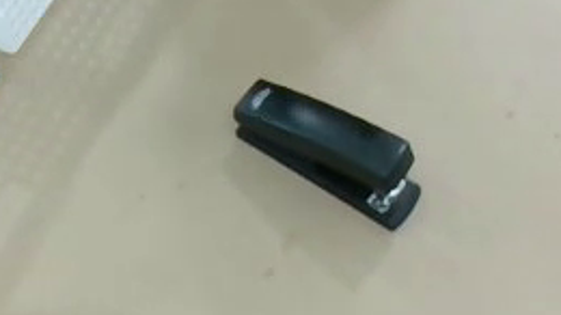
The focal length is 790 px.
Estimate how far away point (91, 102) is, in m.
0.531
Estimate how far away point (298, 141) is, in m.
0.440
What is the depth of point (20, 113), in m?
0.540
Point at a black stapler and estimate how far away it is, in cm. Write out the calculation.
Pixel: (335, 147)
Opposite edges: (246, 92), (417, 197)
Size in pixels = sqrt((417 - 246)**2 + (197 - 92)**2) = 201 px
Actual size ~ 11.8 cm
Distance = focal length * actual size / size in pixels = 790 * 11.8 / 201 = 46.4 cm
